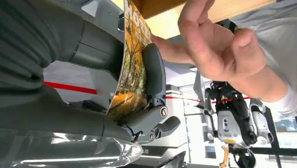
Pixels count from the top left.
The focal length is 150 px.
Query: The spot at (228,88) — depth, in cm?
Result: about 168.8 cm
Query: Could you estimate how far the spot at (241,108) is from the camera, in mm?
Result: about 1620 mm
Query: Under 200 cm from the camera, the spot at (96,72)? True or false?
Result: true
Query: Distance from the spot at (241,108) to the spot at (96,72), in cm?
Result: about 151.2 cm
